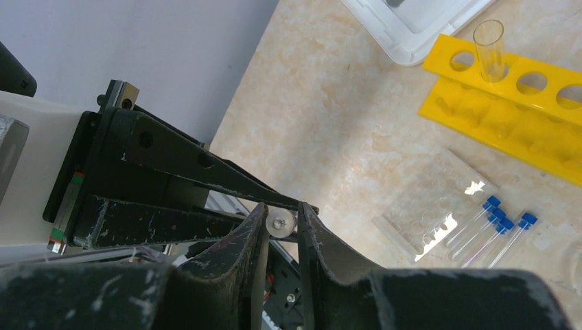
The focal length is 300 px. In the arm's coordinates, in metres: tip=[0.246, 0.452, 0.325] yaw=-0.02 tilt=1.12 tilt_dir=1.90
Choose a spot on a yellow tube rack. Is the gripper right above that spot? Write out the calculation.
Yellow tube rack: pixel (520, 118)
Spot straight below the gripper: (418, 209)
Offset right in the picture ≈ 0.118 m
Offset up in the picture ≈ 0.100 m
Picture right, in the arm's axes = (cos(yaw), sin(yaw)) = (cos(-0.02), sin(-0.02)) = (1.000, -0.020)
Picture up, in the arm's axes = (-sin(yaw), cos(yaw)) = (0.020, 1.000)
Move = offset right × picture right + offset up × picture up = 0.118 × (1.000, -0.020) + 0.100 × (0.020, 1.000) = (0.120, 0.098) m
Target = tip + move = (0.246, 0.452) + (0.120, 0.098) = (0.366, 0.550) m
Distance to move = √(0.120² + 0.098²) = 0.155 m
Lined up (within 0.02 m)? 0.155 ≥ 0.02, so no
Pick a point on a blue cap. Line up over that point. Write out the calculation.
Blue cap: pixel (528, 220)
Spot straight below the gripper: (418, 209)
Offset right in the picture ≈ 0.116 m
Offset up in the picture ≈ -0.012 m
Picture right, in the arm's axes = (cos(yaw), sin(yaw)) = (cos(-0.02), sin(-0.02)) = (1.000, -0.020)
Picture up, in the arm's axes = (-sin(yaw), cos(yaw)) = (0.020, 1.000)
Move = offset right × picture right + offset up × picture up = 0.116 × (1.000, -0.020) + (-0.012) × (0.020, 1.000) = (0.116, -0.014) m
Target = tip + move = (0.246, 0.452) + (0.116, -0.014) = (0.362, 0.438) m
Distance to move = √(0.116² + (-0.014)²) = 0.117 m
Lined up to begin with (within 0.02 m)? 0.117 ≥ 0.02, so no
